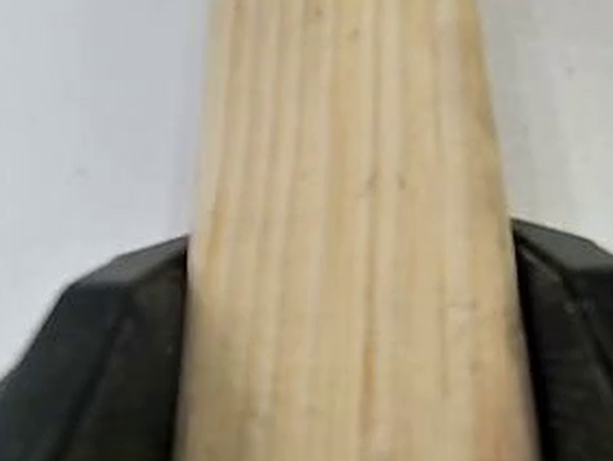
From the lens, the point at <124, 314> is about 2.8 in away.
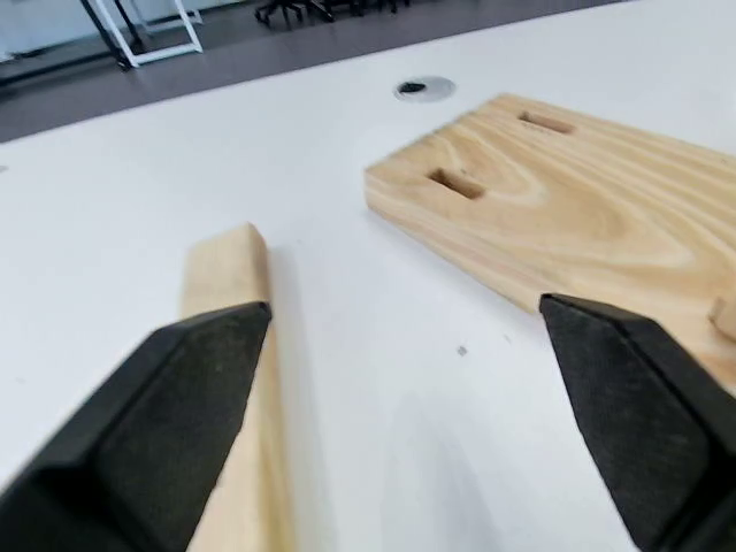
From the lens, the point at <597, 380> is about 2.9 in away.
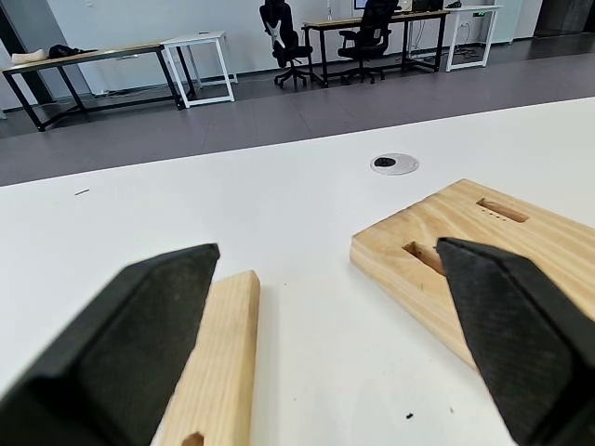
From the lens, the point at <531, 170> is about 13.0 in away.
